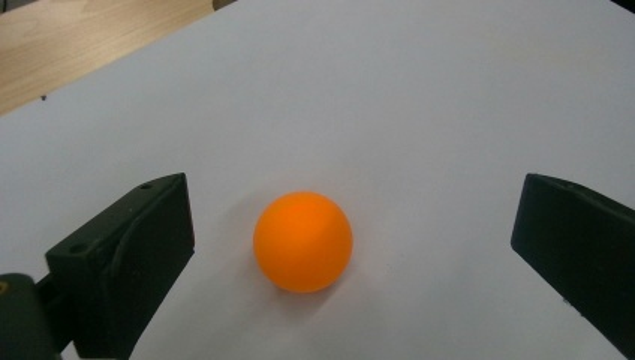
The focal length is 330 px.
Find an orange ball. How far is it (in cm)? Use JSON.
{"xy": [303, 234], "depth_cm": 12.3}
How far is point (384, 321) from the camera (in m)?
0.145
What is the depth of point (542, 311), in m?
0.157
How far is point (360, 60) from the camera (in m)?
0.214
